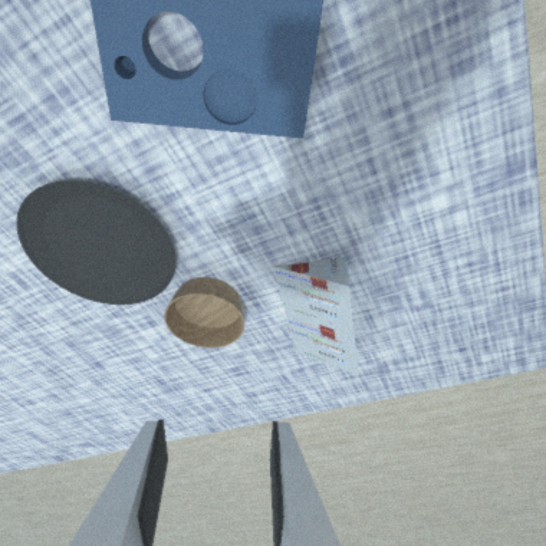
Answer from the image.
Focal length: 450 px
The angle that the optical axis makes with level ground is 48 deg.
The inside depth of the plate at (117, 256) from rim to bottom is 0.8cm.
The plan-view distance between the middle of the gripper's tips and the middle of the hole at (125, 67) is 9.4cm.
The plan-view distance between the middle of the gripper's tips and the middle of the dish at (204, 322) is 21.6cm.
